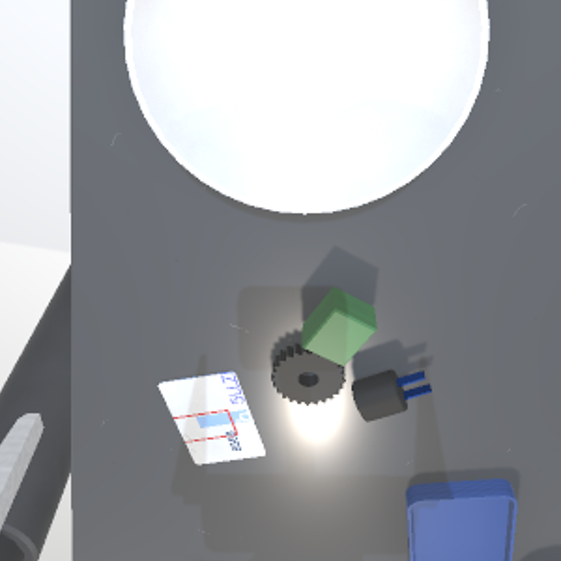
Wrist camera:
A straight line from the gear at (305, 386) to the spot at pixel (556, 318) would be 16.2 centimeters long.
From the lens, the plug at (386, 393) is about 40.1 centimeters away.
Looking at the bowl at (305, 30) and the tray at (460, 532), the camera sits closer to the bowl.
